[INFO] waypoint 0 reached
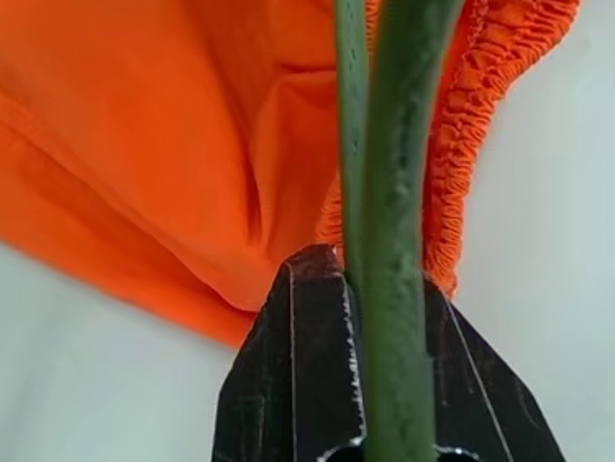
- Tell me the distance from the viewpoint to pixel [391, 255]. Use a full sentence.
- The image puts pixel [391, 255] at a depth of 6.6 centimetres.
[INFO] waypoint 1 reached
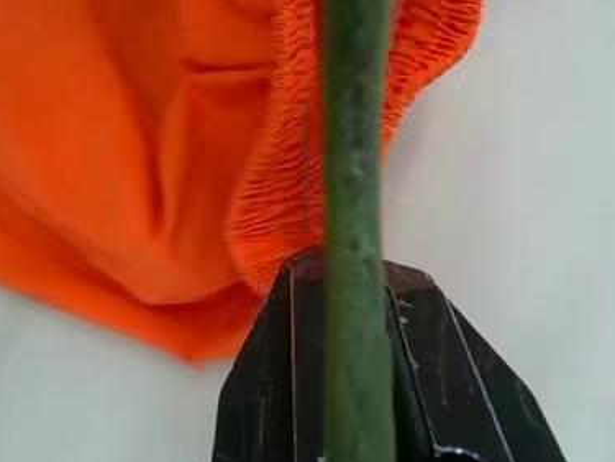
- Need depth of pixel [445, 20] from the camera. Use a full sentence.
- Looking through the camera, pixel [445, 20] is about 9.2 centimetres away.
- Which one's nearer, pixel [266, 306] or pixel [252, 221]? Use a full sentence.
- From the camera's viewpoint, the closer of pixel [266, 306] and pixel [252, 221] is pixel [266, 306].
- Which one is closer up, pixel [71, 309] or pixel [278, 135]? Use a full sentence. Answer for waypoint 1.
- Of pixel [71, 309] and pixel [278, 135], the camera is closer to pixel [278, 135].
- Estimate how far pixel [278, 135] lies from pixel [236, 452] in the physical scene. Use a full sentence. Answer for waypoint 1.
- The 3D distance between pixel [236, 452] and pixel [278, 135] comes to 4.5 centimetres.
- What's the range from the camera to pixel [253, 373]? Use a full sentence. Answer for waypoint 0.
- The estimated depth of pixel [253, 373] from the camera is 6.7 centimetres.
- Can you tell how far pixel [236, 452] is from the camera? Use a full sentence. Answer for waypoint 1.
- The camera sees pixel [236, 452] at a depth of 6.1 centimetres.
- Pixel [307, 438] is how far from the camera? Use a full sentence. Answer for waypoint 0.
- The distance between the lens and pixel [307, 438] is 5.9 centimetres.
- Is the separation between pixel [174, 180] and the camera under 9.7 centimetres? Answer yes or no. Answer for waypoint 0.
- no
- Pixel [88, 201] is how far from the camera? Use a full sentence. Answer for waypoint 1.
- The distance from the camera to pixel [88, 201] comes out to 15.3 centimetres.
